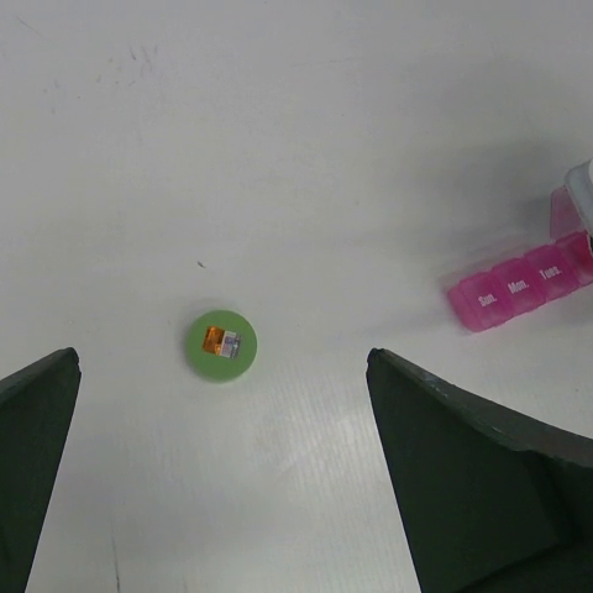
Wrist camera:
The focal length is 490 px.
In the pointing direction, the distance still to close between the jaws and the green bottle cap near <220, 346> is 106 millimeters.
